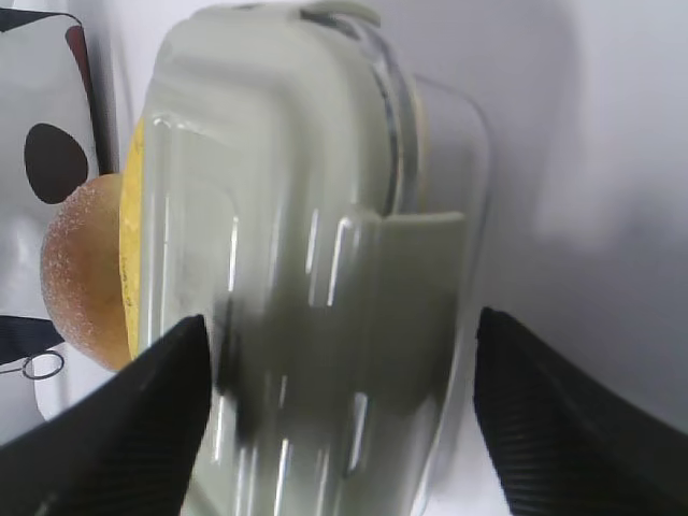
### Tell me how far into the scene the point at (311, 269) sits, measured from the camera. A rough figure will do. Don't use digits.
Nine centimetres

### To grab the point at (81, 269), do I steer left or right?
Left

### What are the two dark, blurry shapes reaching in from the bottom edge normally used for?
Gripping and holding objects

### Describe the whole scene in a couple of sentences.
A pale grey-green, glossy object with raised ridges fills the middle of the view, between two dark, out-of-focus gripper fingers. To its left are something yellow, a rounded orange-pink item and a white item with dark spots, all against a plain pale surface.

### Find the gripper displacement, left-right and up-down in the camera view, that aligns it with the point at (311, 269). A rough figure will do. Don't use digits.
One centimetre left, three centimetres up

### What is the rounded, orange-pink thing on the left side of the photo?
It looks like a piece of fruit, possibly a peach.

